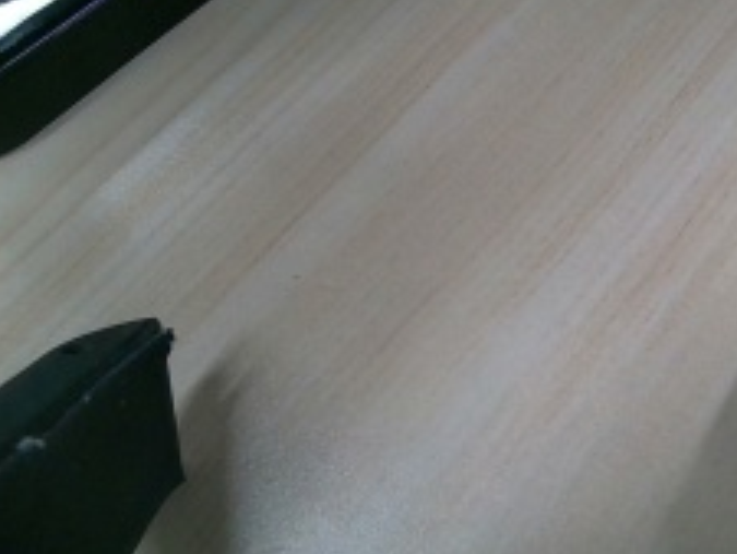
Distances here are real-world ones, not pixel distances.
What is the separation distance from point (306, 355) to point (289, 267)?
0.015m

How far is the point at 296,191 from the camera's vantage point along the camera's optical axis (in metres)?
0.119

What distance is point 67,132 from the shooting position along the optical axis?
12.8 centimetres

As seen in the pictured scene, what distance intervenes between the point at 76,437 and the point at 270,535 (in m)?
0.037

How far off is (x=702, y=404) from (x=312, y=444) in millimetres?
56

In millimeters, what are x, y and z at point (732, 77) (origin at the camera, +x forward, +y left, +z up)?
(125, -67, 37)

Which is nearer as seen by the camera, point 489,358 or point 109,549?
point 109,549

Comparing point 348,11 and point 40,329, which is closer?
point 40,329

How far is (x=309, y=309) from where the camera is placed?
0.357 feet

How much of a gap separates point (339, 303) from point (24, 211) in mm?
54

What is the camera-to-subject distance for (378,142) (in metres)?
0.123

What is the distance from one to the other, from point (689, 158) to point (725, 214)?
12 mm

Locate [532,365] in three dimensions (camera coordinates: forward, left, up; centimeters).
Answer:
(10.2, -2.4, -1.3)

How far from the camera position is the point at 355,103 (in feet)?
0.417

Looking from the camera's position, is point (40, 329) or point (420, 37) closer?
point (40, 329)

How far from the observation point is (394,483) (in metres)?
0.096

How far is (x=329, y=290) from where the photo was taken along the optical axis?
4.33 inches

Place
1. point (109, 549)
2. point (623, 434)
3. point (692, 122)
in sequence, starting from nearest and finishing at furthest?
1. point (109, 549)
2. point (623, 434)
3. point (692, 122)

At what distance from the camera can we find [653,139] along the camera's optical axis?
0.391 feet

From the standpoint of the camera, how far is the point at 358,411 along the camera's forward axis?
0.331 ft

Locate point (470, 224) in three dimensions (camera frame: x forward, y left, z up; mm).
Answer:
(114, -17, 8)

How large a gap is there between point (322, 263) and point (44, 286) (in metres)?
0.042

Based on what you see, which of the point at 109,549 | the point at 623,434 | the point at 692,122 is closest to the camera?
the point at 109,549
